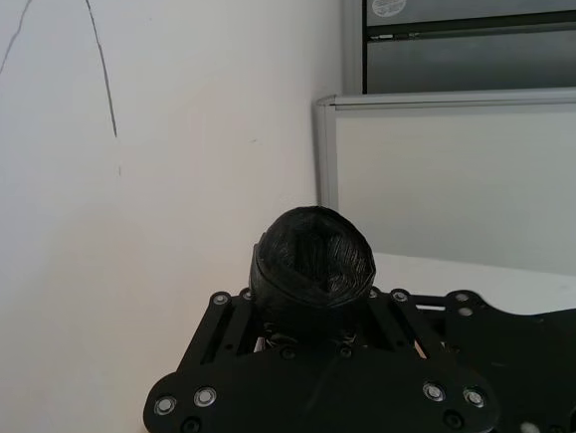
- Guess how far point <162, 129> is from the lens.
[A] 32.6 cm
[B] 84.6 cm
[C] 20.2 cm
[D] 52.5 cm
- [A] 32.6 cm
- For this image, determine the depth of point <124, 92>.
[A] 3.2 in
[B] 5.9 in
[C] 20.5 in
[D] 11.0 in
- [D] 11.0 in
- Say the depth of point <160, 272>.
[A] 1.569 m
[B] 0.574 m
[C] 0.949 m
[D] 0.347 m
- [D] 0.347 m
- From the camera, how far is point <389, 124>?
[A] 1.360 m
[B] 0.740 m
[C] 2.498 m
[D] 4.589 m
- [B] 0.740 m
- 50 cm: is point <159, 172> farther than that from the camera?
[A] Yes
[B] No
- [B] No
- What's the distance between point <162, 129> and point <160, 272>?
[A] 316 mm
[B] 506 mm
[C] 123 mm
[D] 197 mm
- [C] 123 mm
